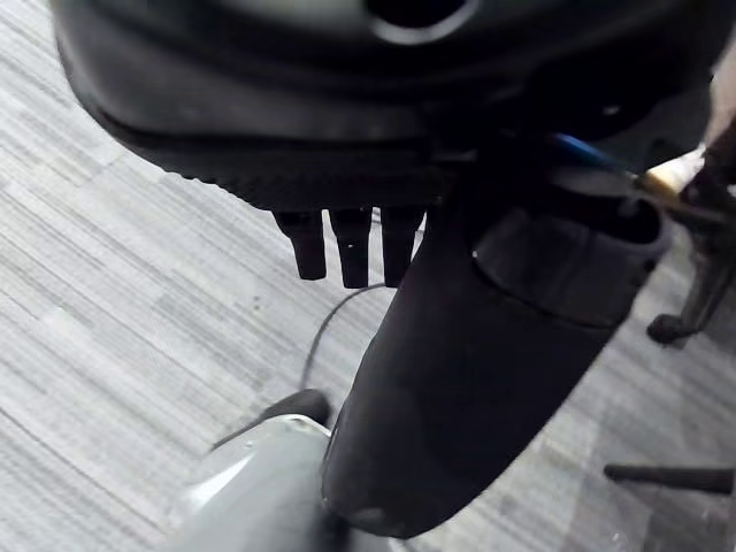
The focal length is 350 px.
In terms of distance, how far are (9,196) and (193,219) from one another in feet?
1.04

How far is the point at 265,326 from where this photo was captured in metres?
0.64

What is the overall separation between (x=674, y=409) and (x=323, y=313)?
801 mm

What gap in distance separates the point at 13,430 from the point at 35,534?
0.494ft

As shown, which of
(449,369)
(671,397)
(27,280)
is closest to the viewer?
(449,369)

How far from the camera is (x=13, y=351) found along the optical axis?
21.27 inches

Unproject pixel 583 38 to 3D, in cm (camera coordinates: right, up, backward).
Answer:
(2.3, 2.9, -4.1)

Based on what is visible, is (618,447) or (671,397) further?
(671,397)

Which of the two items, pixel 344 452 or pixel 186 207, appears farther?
pixel 186 207

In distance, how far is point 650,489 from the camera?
0.69 m

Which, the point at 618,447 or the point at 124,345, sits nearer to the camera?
the point at 124,345

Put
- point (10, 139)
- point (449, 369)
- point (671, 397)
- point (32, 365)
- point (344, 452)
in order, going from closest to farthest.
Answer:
point (449, 369) → point (344, 452) → point (32, 365) → point (10, 139) → point (671, 397)

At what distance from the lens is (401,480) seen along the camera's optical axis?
87mm

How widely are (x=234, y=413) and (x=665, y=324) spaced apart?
933 millimetres

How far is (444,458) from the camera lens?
0.249 feet

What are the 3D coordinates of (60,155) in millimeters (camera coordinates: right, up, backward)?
(-632, 261, -674)

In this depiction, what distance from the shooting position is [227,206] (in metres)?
0.71

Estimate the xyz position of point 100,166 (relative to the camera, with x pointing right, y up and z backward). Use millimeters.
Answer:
(-559, 243, -685)

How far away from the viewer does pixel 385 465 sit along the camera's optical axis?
85 mm

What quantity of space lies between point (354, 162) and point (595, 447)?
0.84 m

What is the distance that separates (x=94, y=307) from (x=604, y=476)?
0.98m

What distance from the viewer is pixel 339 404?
1.994 ft

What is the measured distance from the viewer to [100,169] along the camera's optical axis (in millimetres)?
683
